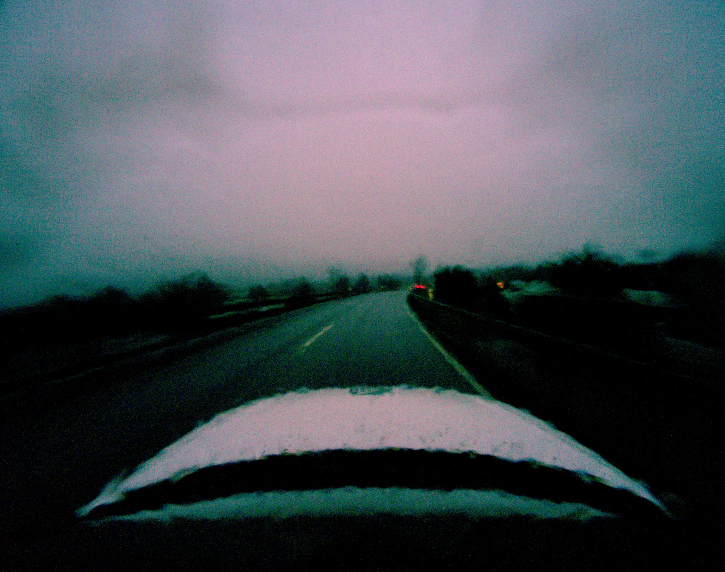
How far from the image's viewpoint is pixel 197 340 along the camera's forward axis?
762cm

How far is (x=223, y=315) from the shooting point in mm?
12384

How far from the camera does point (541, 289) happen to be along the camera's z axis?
6.23 meters

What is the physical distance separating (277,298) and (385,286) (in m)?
48.0

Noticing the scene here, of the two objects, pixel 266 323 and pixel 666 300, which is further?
pixel 266 323

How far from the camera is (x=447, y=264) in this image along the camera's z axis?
4590 cm

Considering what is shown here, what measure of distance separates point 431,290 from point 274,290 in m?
8.32

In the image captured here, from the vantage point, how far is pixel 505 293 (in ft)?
131

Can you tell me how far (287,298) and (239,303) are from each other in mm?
5535

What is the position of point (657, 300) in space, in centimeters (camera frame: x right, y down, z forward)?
(379, 21, 355)

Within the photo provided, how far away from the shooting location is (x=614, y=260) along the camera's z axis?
1834cm

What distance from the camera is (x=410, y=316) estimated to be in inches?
541

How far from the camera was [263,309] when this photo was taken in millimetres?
15867

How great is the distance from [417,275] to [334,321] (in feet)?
16.9

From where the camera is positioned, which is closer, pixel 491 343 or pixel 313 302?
pixel 491 343

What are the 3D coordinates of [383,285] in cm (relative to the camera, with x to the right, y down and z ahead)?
(367, 27, 6226)

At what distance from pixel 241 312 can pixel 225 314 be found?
0.94 m

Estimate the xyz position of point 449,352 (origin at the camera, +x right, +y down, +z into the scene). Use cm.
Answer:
(183, 149, 605)

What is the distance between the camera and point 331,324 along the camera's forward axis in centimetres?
1029

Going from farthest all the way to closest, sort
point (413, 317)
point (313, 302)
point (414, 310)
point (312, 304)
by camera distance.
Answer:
point (313, 302) → point (312, 304) → point (414, 310) → point (413, 317)

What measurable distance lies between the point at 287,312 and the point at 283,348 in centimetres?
903

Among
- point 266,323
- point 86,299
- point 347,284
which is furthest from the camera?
point 347,284

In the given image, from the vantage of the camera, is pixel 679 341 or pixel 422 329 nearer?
pixel 679 341
